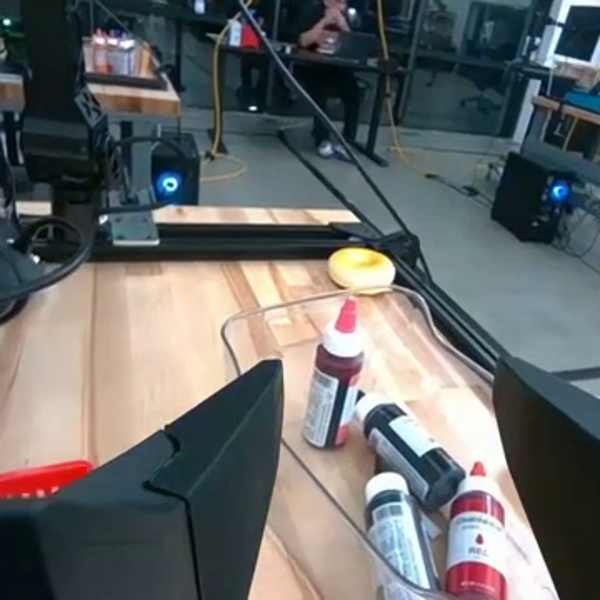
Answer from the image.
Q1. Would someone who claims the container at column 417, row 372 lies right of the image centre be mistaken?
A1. no

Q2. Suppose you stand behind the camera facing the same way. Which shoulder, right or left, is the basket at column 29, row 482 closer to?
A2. left

